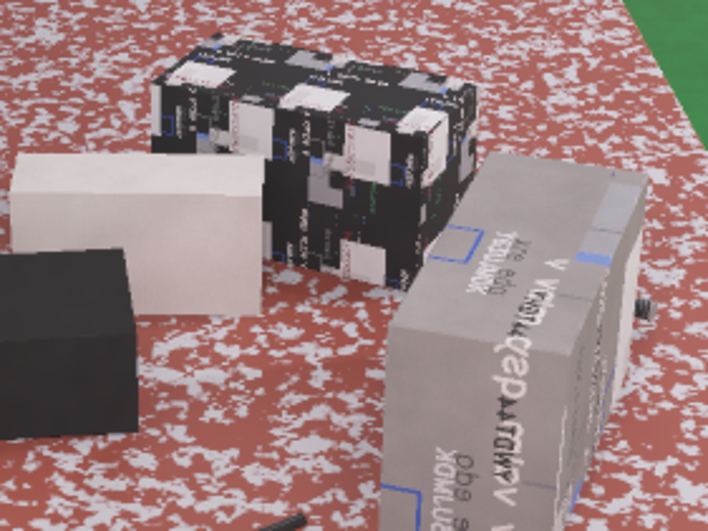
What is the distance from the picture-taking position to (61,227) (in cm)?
102.1

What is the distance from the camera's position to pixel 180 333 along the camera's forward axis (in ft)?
3.378

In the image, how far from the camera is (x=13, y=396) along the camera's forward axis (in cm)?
93.7

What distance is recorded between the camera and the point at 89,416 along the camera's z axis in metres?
0.947

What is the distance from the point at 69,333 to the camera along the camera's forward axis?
0.930m

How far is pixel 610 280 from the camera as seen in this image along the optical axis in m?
0.910

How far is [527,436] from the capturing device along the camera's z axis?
2.807ft

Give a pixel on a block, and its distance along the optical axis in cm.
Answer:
(154, 222), 102.1 cm
